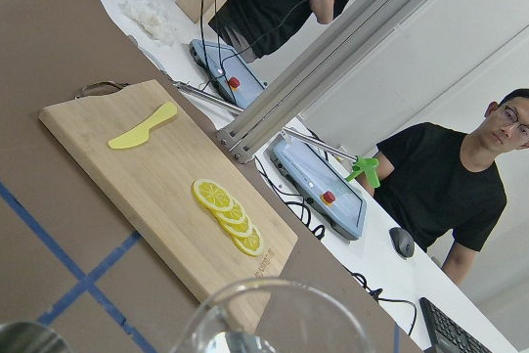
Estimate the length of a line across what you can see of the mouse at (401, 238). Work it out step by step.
True span ≈ 9.2 cm
Opposite edges: (398, 227), (408, 257)
Span in the image = √((408 - 398)² + (257 - 227)²) = 32 px
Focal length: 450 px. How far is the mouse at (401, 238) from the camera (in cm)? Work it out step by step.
Distance = focal length × true span / span in the image = 450 × 9.2 / 32 = 129.4 cm
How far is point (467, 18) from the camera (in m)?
2.252
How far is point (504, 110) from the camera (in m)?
1.609
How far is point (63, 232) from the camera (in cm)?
42.3
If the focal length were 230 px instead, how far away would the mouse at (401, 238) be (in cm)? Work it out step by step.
Distance = focal length × true span / span in the image = 230 × 9.2 / 32 = 66.1 cm
